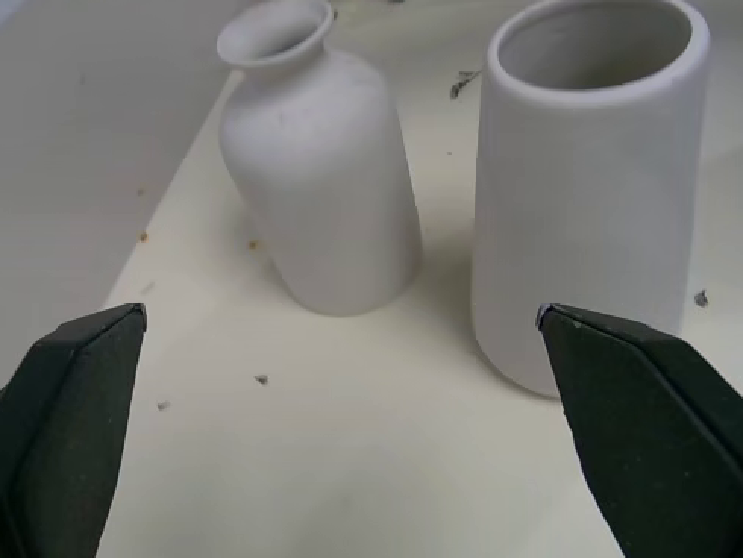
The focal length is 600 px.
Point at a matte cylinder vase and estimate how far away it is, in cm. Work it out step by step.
Position in the image: (617, 214)
Endpoints: (477, 181), (693, 200)
Size in the image = sqrt((693 - 477)^2 + (200 - 181)^2) = 217 px
Real size ≈ 6.0 cm
Distance = focal length * real size / size in the image = 600 * 6.0 / 217 = 16.6 cm
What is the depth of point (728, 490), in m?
0.06
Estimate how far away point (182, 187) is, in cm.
38.5
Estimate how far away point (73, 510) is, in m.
0.07
